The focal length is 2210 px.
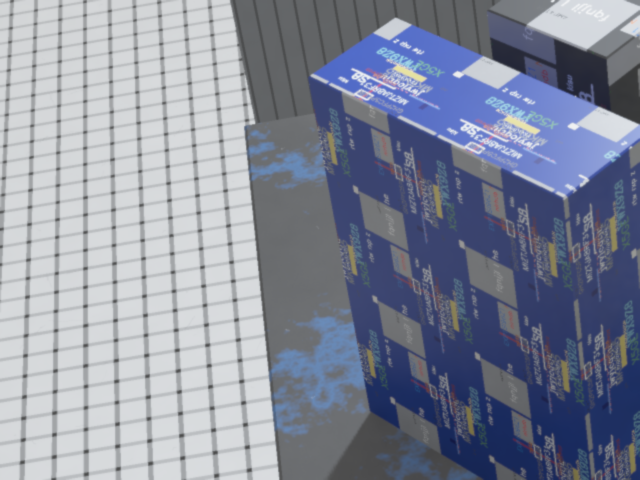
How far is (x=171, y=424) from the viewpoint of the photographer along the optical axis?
7.770 ft

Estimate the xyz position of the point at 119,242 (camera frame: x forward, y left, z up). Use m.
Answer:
(2.627, 0.238, -0.003)

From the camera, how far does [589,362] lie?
951 mm

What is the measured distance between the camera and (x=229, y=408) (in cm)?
237.4

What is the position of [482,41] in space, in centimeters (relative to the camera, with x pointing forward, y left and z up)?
(166.2, -12.2, 14.9)

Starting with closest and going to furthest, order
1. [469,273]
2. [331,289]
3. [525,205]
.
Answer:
[525,205]
[469,273]
[331,289]

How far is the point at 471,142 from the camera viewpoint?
3.042ft

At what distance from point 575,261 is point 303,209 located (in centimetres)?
35.6

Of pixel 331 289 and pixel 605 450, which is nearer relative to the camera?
pixel 605 450

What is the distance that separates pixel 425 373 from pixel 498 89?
0.532 ft

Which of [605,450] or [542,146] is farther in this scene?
[605,450]

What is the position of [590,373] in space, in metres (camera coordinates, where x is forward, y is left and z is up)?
(0.955, -0.117, -0.058)

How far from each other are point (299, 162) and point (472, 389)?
0.295 meters

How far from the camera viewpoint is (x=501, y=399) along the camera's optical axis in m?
1.010

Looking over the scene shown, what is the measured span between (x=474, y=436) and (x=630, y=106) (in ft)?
0.574

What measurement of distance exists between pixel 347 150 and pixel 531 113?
96mm

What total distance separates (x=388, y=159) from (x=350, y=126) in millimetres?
24

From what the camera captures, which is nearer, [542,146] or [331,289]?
[542,146]

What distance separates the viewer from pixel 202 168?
2.716 metres

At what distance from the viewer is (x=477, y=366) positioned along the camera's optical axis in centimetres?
101.0

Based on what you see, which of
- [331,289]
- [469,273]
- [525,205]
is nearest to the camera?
[525,205]

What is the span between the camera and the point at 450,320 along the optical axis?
1.006 m

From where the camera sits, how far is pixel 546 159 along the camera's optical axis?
0.911 m
